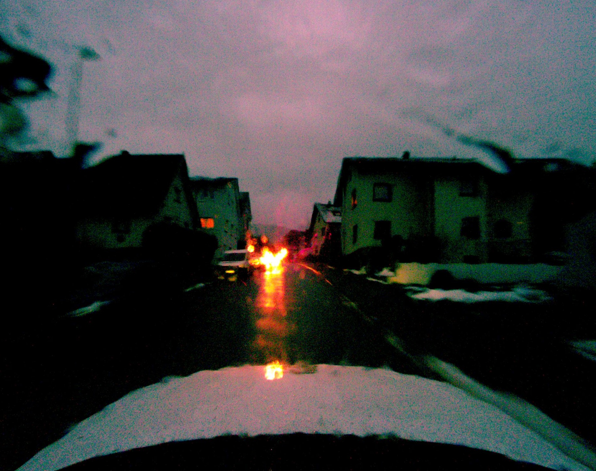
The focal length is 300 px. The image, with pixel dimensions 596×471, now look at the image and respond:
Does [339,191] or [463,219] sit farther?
[339,191]

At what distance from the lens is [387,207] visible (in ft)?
73.2

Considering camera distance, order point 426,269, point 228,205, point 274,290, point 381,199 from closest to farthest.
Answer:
point 274,290 → point 426,269 → point 381,199 → point 228,205

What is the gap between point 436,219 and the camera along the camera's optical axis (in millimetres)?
20620

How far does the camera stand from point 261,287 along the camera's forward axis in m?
13.0

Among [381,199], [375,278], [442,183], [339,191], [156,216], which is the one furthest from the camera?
[339,191]

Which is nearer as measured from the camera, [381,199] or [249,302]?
[249,302]

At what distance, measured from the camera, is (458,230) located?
20.5 meters

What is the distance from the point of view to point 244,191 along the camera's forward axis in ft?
208

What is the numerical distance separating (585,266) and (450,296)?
14.6ft

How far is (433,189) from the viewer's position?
2091 cm

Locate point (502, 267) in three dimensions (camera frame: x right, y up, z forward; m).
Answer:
(9.08, -1.44, 13.66)

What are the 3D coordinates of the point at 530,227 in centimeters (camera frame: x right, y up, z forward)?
(1664, 54, 2215)

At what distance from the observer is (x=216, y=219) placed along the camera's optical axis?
3112 cm

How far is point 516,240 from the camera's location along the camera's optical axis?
22.0 m

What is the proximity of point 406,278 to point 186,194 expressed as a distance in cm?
1757

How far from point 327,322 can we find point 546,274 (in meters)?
12.9

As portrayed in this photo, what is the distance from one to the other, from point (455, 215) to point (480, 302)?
1413 centimetres

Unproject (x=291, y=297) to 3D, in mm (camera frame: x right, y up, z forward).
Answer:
(-224, -2083, 10110)

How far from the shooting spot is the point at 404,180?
22.5 metres

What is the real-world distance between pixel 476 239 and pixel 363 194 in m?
8.01

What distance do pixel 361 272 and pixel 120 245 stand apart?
49.1 ft

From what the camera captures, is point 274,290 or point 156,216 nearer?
point 274,290
